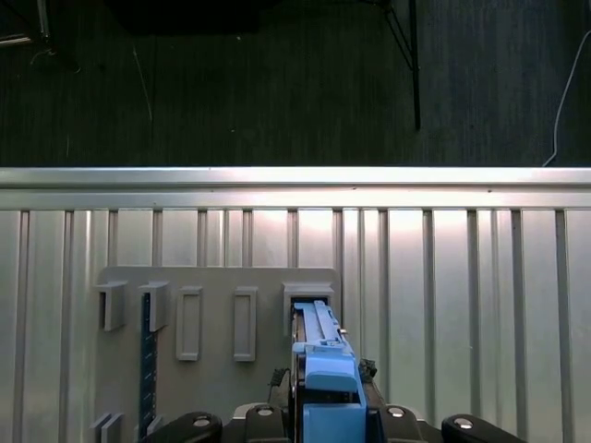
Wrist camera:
(1) Could you tell me the width of the grey holder block seen at x=245, y=295?
Solution: 1.8 centimetres.
(2) What would a ruler say the grey holder block seen at x=245, y=295 is, lengthwise?
Solution: 6.0 centimetres.
